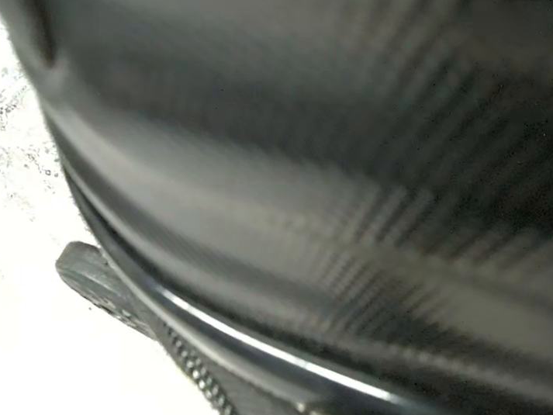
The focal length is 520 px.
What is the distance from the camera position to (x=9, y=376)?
0.215 metres

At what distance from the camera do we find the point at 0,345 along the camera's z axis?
0.224m

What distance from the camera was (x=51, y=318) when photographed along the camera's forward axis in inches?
8.86

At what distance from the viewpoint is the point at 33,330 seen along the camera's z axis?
0.735 ft

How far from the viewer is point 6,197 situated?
0.877 ft

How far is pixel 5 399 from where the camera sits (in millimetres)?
210
